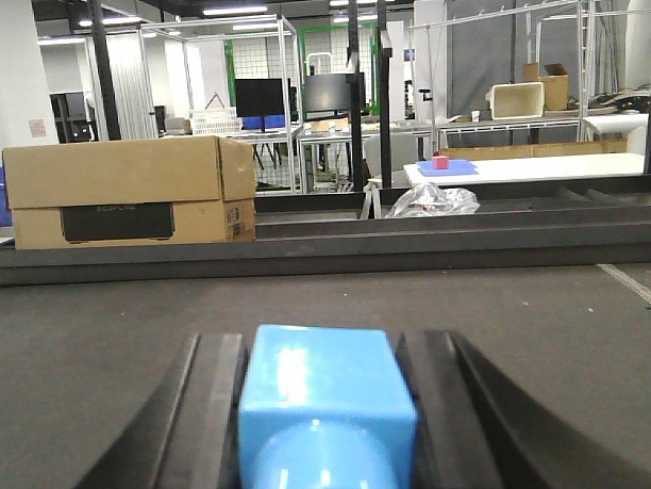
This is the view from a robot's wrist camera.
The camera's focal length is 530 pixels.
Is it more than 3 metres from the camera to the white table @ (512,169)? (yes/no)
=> no
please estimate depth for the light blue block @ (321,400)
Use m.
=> about 0.085 metres
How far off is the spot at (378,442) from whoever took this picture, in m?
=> about 0.081 metres
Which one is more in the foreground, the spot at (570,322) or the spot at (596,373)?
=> the spot at (596,373)
